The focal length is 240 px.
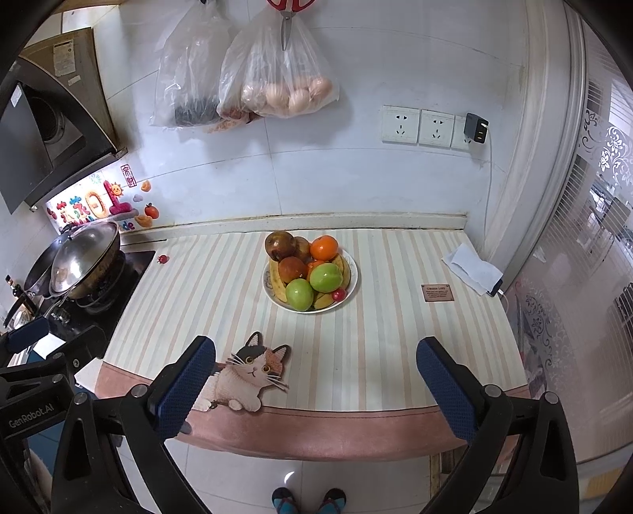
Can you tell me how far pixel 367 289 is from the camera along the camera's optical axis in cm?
53.1

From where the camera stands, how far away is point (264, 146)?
0.526 meters

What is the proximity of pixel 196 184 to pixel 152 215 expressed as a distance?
233 millimetres

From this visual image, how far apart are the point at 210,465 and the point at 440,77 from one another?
5.390 feet

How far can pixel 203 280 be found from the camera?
589mm

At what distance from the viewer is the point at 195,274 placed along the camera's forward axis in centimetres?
60.8

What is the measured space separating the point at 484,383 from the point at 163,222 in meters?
0.985

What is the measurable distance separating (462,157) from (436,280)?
1.075 feet

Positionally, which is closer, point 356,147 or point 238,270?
point 356,147

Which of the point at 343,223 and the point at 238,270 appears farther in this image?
the point at 343,223

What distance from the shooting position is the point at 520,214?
43.3cm

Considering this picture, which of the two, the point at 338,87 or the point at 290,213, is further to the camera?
the point at 290,213

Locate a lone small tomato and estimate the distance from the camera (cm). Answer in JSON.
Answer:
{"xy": [162, 259], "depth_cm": 64.9}

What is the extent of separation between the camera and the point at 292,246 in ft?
1.659

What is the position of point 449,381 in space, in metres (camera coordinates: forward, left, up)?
(0.079, -0.054, -0.045)

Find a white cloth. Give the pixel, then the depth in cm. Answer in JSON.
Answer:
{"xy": [470, 269], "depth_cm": 51.3}

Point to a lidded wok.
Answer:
(85, 257)

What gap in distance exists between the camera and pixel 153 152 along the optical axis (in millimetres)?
514

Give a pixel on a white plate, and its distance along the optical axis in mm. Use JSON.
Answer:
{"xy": [353, 272], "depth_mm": 532}

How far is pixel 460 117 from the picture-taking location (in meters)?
0.414

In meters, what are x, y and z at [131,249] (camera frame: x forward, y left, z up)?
(0.723, 0.677, 0.070)

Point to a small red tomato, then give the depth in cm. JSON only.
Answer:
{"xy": [338, 293], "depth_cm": 46.9}
